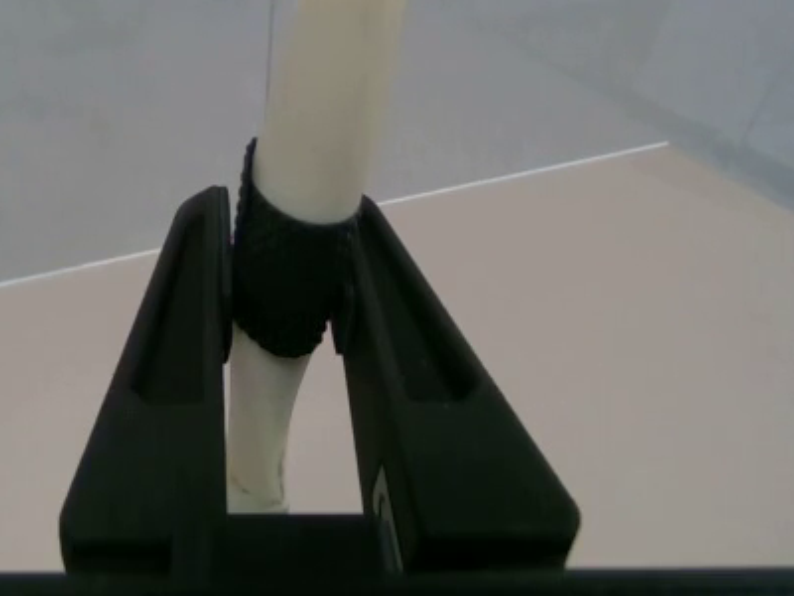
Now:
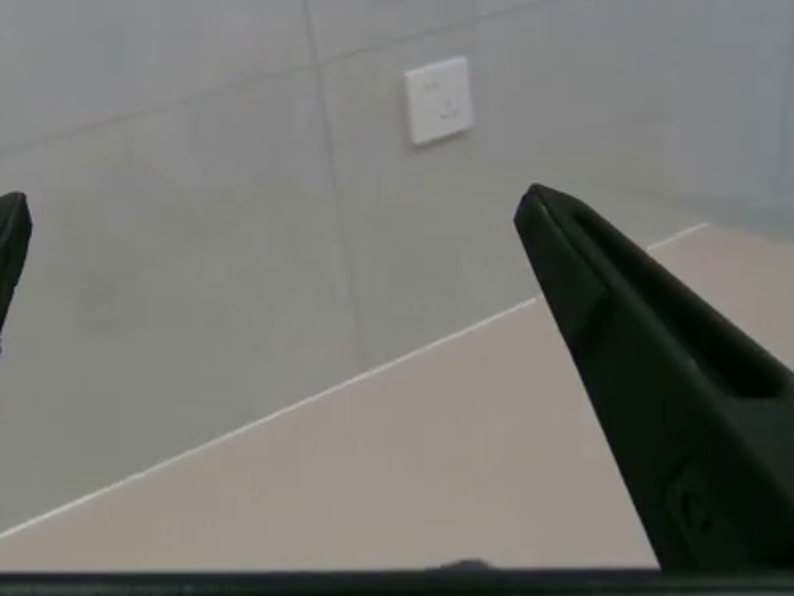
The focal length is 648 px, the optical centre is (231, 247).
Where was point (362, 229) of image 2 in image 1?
[286, 64]
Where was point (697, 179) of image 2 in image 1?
[680, 95]
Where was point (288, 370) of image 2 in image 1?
[162, 214]
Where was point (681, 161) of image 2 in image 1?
[673, 70]
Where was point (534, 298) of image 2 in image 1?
[464, 188]
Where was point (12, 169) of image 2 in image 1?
out of view
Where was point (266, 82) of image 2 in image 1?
out of view
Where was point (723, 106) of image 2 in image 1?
[744, 15]
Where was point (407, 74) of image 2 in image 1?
out of view
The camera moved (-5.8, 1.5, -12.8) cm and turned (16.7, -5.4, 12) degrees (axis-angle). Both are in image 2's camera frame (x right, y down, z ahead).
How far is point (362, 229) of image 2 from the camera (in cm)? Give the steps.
Same point in image 1: (286, 64)
Lens distortion: small
With the camera's turn undone = (286, 64) rotated by (-16.7, 5.4, -12) degrees = (326, 242)
Parallax in x = 326 − 362 = -36 px
Pixels from centre = 326 − 231 = 95 px
Depth = (focal length × move right − pixels from centre × move ahead) ÷ parallax = (648 × (-5.8) − 95 × (-12.8)) ÷ (-36) = (-3758.4 − (-1216)) ÷ (-36) = -2542.4 ÷ (-36) = 70.6 cm
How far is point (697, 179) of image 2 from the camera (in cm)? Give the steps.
Same point in image 1: (680, 95)
Lens distortion: too large to triangulate
Estimated depth ≈ 89.1 cm
